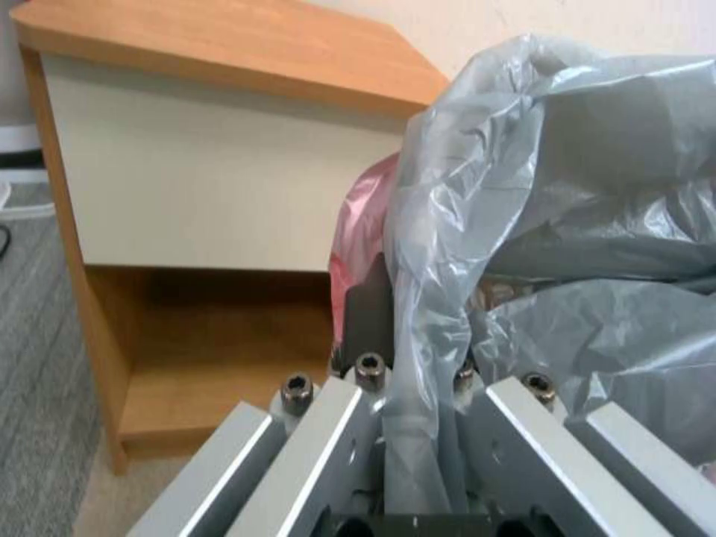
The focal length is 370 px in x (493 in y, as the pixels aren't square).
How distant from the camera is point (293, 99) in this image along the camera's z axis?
12.12 inches

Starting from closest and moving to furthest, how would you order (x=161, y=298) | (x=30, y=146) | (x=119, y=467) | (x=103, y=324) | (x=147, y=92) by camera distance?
(x=147, y=92)
(x=103, y=324)
(x=119, y=467)
(x=161, y=298)
(x=30, y=146)

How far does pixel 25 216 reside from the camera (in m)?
0.754

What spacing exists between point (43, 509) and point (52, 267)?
38.5 centimetres

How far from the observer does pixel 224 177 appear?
1.081 feet

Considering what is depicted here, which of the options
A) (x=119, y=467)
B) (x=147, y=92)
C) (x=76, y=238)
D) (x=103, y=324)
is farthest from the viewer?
(x=119, y=467)

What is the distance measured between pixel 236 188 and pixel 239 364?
0.292 metres

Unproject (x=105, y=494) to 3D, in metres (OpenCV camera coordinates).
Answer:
(-0.333, 0.221, 0.472)

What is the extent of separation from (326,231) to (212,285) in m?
0.359

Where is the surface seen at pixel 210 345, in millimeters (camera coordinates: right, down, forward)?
(-234, 91, 573)

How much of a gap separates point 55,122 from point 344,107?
0.229m

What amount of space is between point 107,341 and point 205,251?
0.168 metres

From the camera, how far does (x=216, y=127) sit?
30.6 centimetres

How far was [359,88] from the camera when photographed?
311 millimetres

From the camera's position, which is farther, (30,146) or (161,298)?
(30,146)

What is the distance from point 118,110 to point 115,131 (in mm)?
15

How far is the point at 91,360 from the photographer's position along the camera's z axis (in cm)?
39.7

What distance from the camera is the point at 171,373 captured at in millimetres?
527

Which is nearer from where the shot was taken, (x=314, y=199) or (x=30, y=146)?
(x=314, y=199)

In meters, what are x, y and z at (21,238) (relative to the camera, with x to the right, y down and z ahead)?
(-0.672, -0.046, 0.716)

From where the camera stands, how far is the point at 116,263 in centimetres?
34.9

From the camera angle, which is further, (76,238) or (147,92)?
(76,238)

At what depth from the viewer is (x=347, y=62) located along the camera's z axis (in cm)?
36.8
